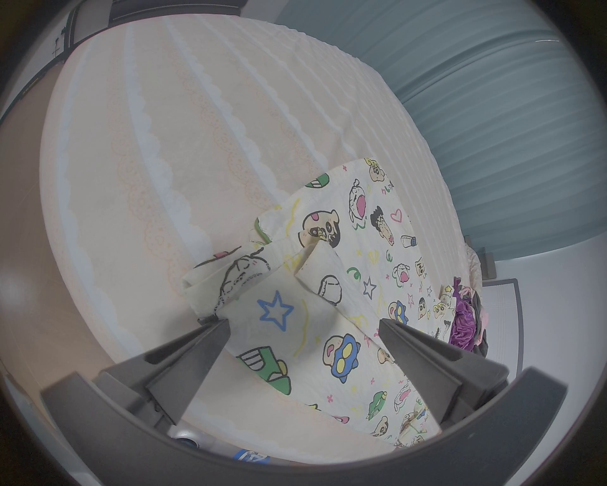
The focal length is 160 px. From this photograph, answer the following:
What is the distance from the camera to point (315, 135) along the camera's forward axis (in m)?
0.185

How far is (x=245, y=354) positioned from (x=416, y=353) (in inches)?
3.70

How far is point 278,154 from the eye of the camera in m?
0.147

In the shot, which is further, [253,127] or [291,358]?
[253,127]

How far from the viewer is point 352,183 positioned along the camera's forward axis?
197mm

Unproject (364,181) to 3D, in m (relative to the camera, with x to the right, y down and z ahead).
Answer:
(0.086, -0.086, 0.213)

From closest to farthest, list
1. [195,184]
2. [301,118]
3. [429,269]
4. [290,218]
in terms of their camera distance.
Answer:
[195,184] < [290,218] < [301,118] < [429,269]

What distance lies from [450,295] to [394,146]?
1.351ft

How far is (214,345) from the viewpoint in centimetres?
7.1

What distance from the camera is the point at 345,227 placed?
0.176 m

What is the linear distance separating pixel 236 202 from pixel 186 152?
0.058 metres

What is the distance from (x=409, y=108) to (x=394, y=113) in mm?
787

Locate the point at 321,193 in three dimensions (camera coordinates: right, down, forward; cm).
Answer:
(1.9, -5.1, 16.3)

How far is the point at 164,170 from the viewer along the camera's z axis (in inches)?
3.49

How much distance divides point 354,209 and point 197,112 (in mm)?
195

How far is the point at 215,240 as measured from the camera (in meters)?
0.103

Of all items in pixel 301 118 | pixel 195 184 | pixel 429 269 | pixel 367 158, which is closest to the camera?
pixel 195 184

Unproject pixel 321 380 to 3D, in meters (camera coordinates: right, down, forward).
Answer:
(0.017, 0.117, 0.114)

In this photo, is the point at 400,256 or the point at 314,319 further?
the point at 400,256

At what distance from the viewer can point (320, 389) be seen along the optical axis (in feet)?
0.372

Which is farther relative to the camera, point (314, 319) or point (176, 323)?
point (314, 319)

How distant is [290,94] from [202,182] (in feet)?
0.620

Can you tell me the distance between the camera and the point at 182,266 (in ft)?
0.289
